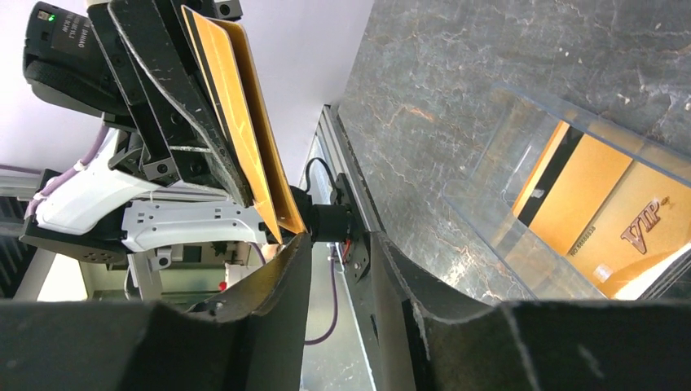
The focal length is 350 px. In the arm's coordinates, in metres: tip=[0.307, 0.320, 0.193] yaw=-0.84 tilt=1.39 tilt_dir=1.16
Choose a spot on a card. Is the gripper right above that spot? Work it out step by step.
Card: at (245, 122)
Going straight down, the gripper lands at: (602, 249)
Gap right in the picture: about 0.024 m, after correcting for the viewing angle (in raw pixels, the point is left of the landing spot)
Gap up in the picture: about 0.034 m
Picture right, in the arm's axes = (cos(yaw), sin(yaw)) = (cos(-0.84), sin(-0.84)) = (0.667, -0.745)
Picture up, in the arm's axes = (-sin(yaw), cos(yaw)) = (0.745, 0.667)
Move = gap right * picture right + gap up * picture up = 0.024 * (0.667, -0.745) + 0.034 * (0.745, 0.667) = (0.041, 0.005) m
Target = tip + move = (0.307, 0.320) + (0.041, 0.005) = (0.348, 0.325) m
Length of the move = sqrt(0.041^2 + 0.005^2) = 0.041 m
Lined up (within 0.02 m)? 0.041 >= 0.02, so no
